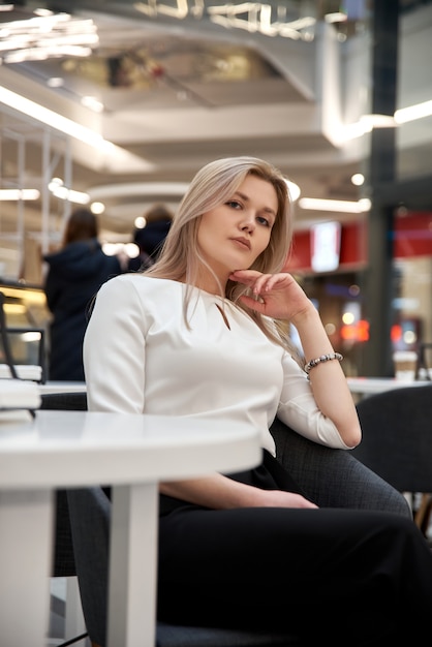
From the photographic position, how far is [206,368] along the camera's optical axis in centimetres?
160

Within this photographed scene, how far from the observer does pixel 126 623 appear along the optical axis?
1.01m

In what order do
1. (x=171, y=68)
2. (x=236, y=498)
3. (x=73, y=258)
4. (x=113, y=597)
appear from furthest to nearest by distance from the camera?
(x=171, y=68) > (x=73, y=258) > (x=236, y=498) > (x=113, y=597)

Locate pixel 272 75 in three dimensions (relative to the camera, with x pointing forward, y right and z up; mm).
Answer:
(9094, 563, 2473)

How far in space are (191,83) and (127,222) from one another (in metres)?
6.82

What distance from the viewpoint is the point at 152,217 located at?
4.51m

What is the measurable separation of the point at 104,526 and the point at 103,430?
0.69ft

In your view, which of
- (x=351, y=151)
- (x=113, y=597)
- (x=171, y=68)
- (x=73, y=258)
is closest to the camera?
(x=113, y=597)

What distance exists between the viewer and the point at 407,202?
8188mm

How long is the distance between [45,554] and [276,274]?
1014 mm

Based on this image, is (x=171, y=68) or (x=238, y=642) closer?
(x=238, y=642)

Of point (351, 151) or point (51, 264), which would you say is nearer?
point (51, 264)

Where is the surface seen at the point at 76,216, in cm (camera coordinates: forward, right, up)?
(461, -70, 54)

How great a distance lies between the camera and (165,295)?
1.71m

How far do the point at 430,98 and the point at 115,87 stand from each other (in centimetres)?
345

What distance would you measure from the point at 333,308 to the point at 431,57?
9409 mm

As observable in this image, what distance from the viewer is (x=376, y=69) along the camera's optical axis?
848cm

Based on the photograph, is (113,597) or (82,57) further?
(82,57)

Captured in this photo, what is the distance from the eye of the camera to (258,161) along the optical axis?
1848 mm

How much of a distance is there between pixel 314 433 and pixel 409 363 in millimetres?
2814

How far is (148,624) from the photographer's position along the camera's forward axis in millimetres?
1029

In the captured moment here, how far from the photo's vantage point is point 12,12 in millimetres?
7086

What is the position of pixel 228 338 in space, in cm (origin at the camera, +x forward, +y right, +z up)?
(170, 2, -3)
